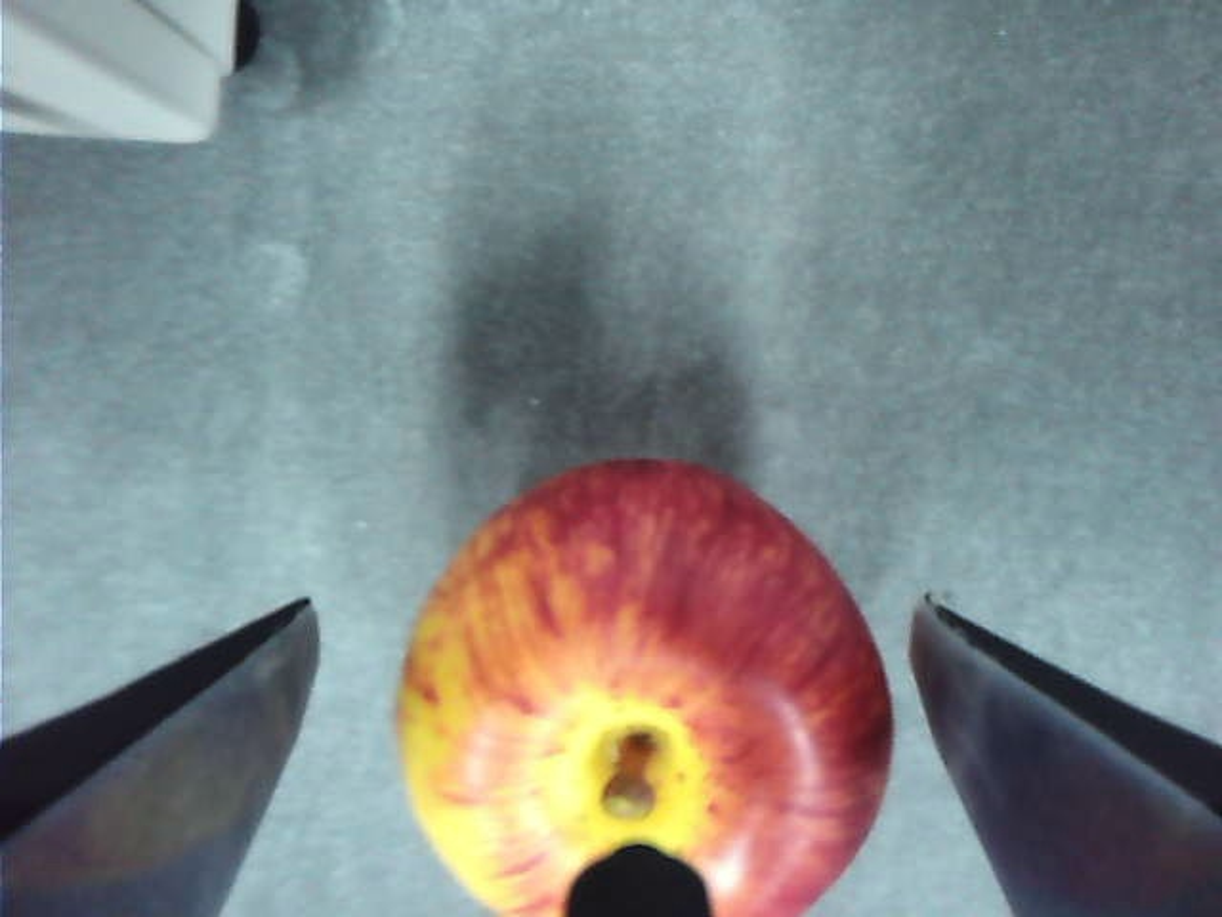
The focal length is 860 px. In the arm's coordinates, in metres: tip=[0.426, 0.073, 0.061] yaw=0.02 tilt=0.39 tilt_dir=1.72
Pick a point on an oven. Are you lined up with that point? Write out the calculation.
Oven: pixel (115, 67)
Going straight down, the gripper lands at: (625, 621)
Offset right in the image ~ -0.071 m
Offset up in the image ~ 0.078 m
Image right, in the arm's axes = (cos(yaw), sin(yaw)) = (cos(0.02), sin(0.02)) = (1.000, 0.020)
Image up, in the arm's axes = (-sin(yaw), cos(yaw)) = (-0.020, 1.000)
Move = offset right * image right + offset up * image up = -0.071 * (1.000, 0.020) + 0.078 * (-0.020, 1.000) = (-0.073, 0.077) m
New position = tip + move = (0.426, 0.073) + (-0.073, 0.077) = (0.353, 0.150) m
Distance to move = sqrt((-0.073)**2 + 0.077**2) = 0.106 m
Lined up (within 0.02 m)? 0.106 >= 0.02, so no
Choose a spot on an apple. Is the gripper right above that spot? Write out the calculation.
Apple: pixel (648, 688)
Going straight down, the gripper lands at: (625, 621)
Offset right in the image ~ 0.004 m
Offset up in the image ~ -0.005 m
Image right, in the arm's axes = (cos(yaw), sin(yaw)) = (cos(0.02), sin(0.02)) = (1.000, 0.020)
Image up, in the arm's axes = (-sin(yaw), cos(yaw)) = (-0.020, 1.000)
Move = offset right * image right + offset up * image up = 0.004 * (1.000, 0.020) + (-0.005) * (-0.020, 1.000) = (0.004, -0.005) m
New position = tip + move = (0.426, 0.073) + (0.004, -0.005) = (0.430, 0.068) m
Distance to move = sqrt(0.004**2 + (-0.005)**2) = 0.006 m
Lined up (within 0.02 m)? 0.006 < 0.02, so yes
